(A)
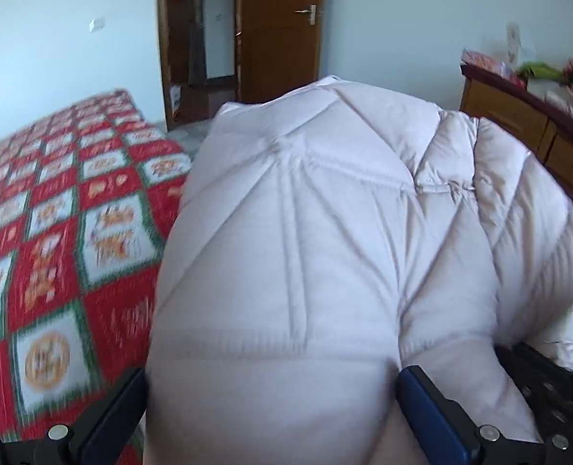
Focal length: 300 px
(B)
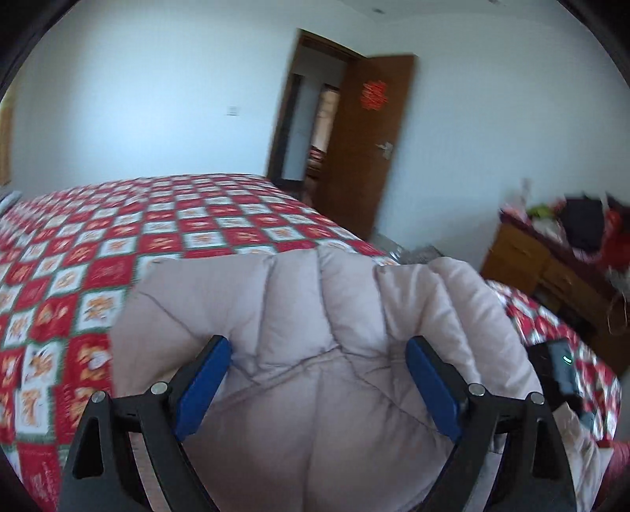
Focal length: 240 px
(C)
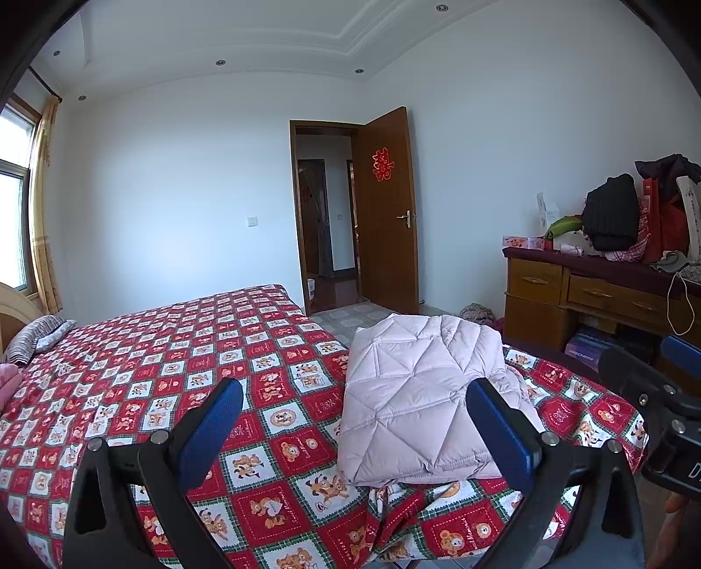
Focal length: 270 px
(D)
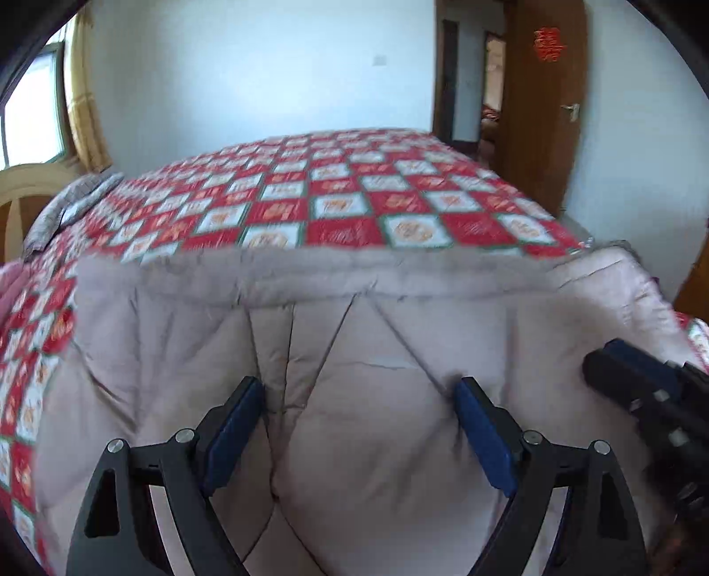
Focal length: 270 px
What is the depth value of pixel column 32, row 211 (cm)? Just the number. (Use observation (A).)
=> 32.2
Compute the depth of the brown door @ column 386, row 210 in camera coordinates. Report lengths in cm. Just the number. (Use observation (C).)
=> 253.1
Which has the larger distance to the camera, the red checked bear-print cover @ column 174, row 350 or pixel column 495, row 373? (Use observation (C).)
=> red checked bear-print cover @ column 174, row 350
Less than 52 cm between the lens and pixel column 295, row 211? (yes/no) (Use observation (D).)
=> yes
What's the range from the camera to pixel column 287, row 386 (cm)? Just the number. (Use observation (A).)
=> 7.8
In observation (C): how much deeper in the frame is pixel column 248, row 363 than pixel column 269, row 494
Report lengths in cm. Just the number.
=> 38.4
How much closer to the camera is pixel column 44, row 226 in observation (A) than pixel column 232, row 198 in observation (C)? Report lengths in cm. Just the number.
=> 189.0
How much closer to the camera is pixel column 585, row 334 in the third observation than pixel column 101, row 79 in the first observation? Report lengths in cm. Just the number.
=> 69.1
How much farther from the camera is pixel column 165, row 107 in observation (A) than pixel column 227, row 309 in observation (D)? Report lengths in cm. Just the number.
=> 191.8
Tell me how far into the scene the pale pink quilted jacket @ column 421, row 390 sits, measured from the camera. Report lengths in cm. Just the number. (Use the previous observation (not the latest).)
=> 35.4
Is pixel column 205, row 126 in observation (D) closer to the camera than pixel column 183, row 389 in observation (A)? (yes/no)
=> no
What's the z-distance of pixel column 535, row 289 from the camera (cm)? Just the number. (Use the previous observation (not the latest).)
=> 97.8
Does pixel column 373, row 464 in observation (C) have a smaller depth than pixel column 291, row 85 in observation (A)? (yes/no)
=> yes
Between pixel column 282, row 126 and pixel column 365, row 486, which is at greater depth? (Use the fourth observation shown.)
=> pixel column 282, row 126
